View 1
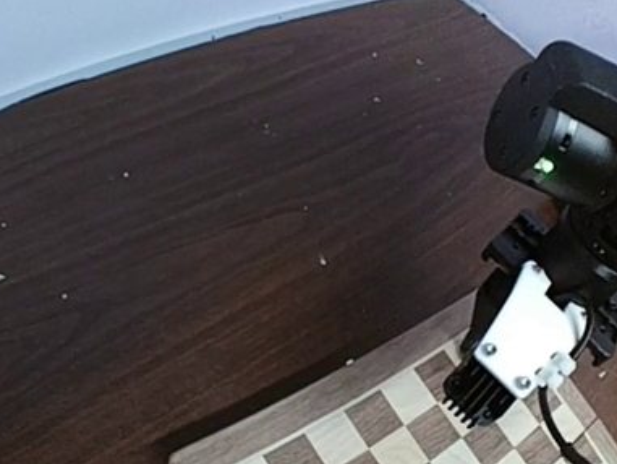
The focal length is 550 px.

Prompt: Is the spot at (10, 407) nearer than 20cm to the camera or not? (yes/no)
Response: no

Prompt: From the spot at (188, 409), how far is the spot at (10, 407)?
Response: 12.0cm

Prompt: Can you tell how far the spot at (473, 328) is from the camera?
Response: That's 33.6cm.

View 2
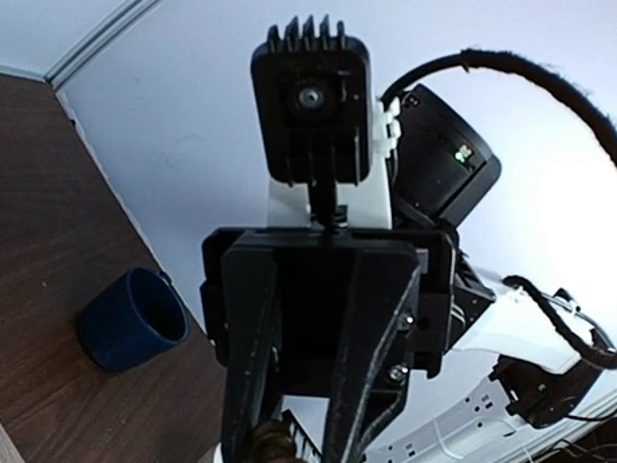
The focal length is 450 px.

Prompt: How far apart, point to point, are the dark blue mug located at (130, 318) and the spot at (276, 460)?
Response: Close to 33.5cm.

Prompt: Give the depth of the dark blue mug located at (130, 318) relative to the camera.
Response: Approximately 38.7cm.

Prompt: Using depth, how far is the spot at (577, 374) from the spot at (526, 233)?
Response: My estimate is 32.3cm.

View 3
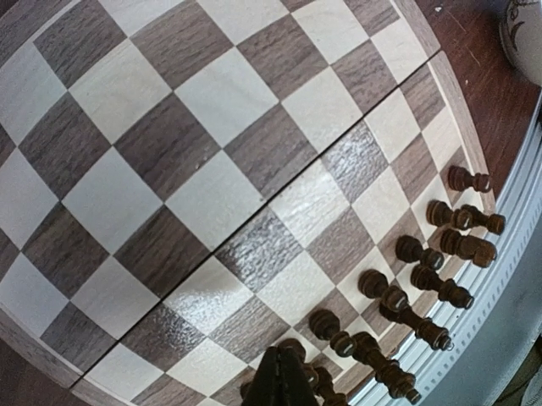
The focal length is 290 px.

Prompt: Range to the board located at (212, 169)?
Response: Around 10.7cm.

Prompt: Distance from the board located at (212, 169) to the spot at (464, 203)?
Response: roughly 16.6cm

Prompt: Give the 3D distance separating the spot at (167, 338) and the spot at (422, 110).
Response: Around 17.5cm.

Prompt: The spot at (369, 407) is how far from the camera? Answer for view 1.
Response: Approximately 34.4cm.

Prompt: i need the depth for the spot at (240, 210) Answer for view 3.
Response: Looks like 11.4cm.

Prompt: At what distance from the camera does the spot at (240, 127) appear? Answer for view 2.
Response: It's roughly 67.4cm from the lens.

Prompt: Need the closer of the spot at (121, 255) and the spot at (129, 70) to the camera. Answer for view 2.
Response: The spot at (121, 255) is closest.

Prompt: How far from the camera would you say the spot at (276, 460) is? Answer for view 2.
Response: Close to 9.1cm.

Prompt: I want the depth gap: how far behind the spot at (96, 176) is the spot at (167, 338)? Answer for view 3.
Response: The gap is 2.2cm.

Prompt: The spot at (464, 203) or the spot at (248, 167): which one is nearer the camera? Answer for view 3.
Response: The spot at (248, 167), I think.

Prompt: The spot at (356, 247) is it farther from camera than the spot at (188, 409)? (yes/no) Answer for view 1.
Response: yes

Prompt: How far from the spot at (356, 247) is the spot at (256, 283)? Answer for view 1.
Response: I get 9.3cm.

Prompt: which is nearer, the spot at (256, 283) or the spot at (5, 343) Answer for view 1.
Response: I'd say the spot at (5, 343).

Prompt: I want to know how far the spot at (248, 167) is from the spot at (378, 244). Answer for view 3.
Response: Around 8.1cm, point to point.

